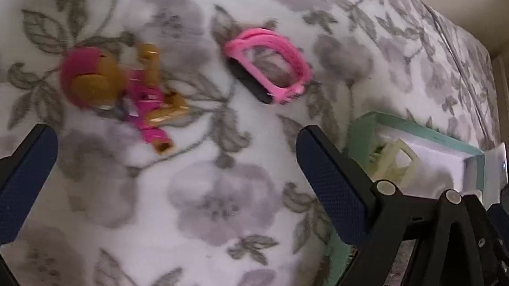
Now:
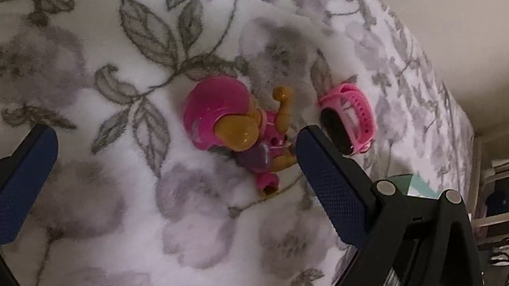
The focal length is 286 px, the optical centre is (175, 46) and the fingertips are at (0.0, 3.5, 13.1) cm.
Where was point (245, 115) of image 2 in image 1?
[93, 73]
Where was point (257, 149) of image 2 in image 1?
[123, 105]
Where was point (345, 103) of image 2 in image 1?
[259, 49]
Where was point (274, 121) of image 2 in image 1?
[141, 77]
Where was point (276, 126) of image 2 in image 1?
[143, 81]
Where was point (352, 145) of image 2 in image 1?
[269, 92]
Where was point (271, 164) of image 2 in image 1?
[144, 117]
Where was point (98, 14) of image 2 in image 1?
[9, 28]
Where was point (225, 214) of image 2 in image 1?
[123, 174]
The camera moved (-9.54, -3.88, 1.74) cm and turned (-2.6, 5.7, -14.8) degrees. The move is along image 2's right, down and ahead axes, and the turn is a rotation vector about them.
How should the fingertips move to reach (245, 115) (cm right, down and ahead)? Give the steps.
Match in image 1: (93, 73)
Lens distortion: small
With the camera's turn undone = (93, 73) rotated by (2.6, -5.7, 14.8) degrees = (59, 35)
Disparity in x = 59 - 245 = -186 px
Pixels from centre = 59 - 175 = -116 px
Depth = (focal length * move right - pixels from centre * move ahead) / disparity = (286 * (-9.54) - (-116) * 1.74) / (-186) = (-2728.44 - (-201.84)) / (-186) = -2526.6 / (-186) = 13.6 cm
Right of the camera ~ 3.5 cm
Down from the camera ~ 3.4 cm
Offset = (right, down, depth) - fingertips = (3.5, 3.4, 13.6) - (0.0, 3.5, 13.1) = (3.5, -0.1, 0.5) cm
If I closed now, would that point be between the fingertips? maybe
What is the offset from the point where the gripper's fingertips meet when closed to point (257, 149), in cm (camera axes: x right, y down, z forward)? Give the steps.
Match in image 1: (123, 105)
Lens distortion: small
With the camera's turn undone = (123, 105) rotated by (2.6, -5.7, 14.8) degrees = (82, 74)
Disparity in x = 82 - 257 = -175 px
Pixels from centre = 82 - 175 = -93 px
Depth = (focal length * move right - pixels from centre * move ahead) / disparity = (286 * (-9.54) - (-93) * 1.74) / (-175) = (-2728.44 - (-161.82)) / (-175) = -2566.62 / (-175) = 14.7 cm
Right of the camera ~ 4.6 cm
Down from the camera ~ 5.7 cm
Offset = (right, down, depth) - fingertips = (4.6, 5.7, 14.7) - (0.0, 3.5, 13.1) = (4.6, 2.2, 1.6) cm
If I closed now, would that point be between the fingertips? no
